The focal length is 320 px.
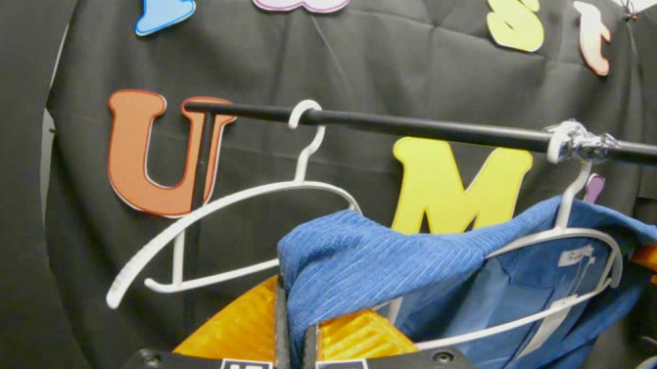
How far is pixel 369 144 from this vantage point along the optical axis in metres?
0.575

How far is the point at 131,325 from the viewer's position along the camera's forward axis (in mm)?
634

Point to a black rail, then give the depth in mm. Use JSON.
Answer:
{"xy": [457, 129], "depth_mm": 215}

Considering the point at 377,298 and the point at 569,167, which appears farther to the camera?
the point at 569,167

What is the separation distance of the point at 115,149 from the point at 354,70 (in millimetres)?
532

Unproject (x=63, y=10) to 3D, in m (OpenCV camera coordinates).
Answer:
(-0.639, -0.451, 0.433)

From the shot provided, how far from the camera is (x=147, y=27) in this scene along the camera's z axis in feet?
1.731

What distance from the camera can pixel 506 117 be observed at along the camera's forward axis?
0.596 m

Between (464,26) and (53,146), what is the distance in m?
1.013

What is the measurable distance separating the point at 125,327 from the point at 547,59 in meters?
1.341

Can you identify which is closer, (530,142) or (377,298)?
(377,298)

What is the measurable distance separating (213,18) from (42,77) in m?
0.441

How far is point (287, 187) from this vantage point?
27.6 centimetres

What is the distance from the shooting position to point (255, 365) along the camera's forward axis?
0.241 ft

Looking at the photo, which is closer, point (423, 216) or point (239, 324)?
point (239, 324)

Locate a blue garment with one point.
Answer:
(457, 271)

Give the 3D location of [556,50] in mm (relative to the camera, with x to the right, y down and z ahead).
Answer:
(605, -354, 579)

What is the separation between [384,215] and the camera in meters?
0.600

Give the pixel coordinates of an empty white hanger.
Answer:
[222, 232]

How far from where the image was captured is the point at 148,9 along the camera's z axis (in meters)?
0.521
